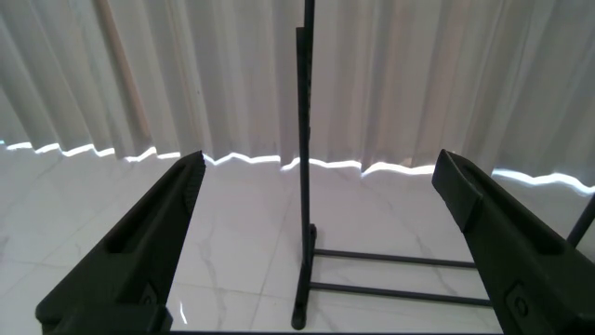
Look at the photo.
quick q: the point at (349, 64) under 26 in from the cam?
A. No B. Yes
A
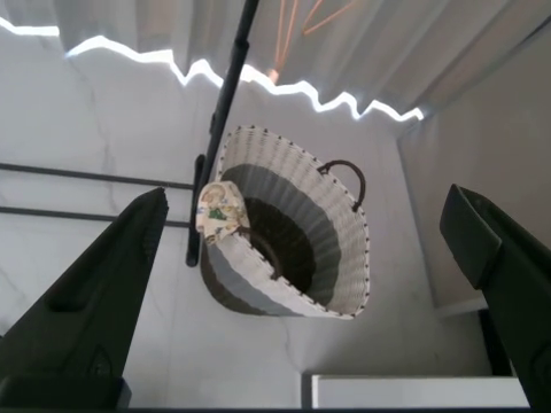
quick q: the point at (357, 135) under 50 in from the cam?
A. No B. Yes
A
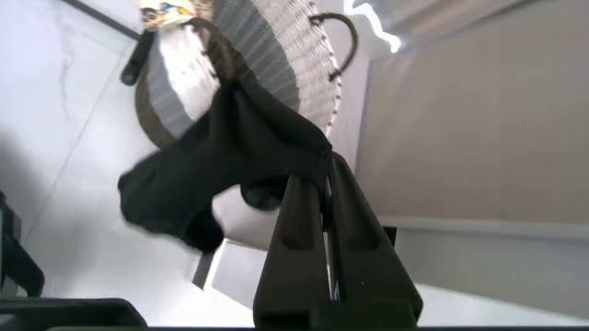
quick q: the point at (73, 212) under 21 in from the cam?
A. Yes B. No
B
